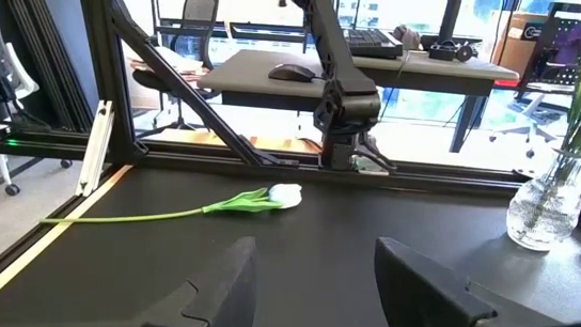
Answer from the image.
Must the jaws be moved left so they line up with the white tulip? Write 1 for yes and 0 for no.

1

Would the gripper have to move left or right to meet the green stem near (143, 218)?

Left

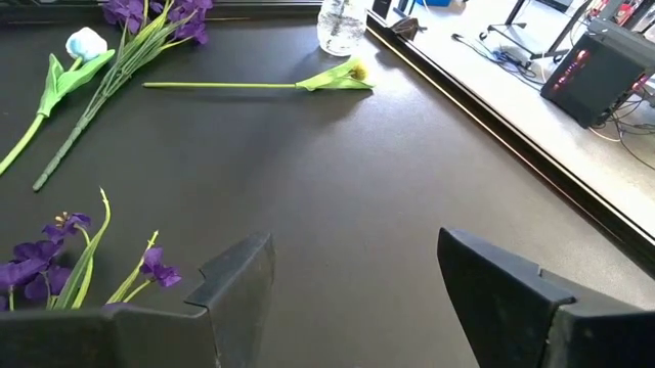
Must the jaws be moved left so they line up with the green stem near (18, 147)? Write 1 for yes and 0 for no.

1

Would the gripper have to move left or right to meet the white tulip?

Left

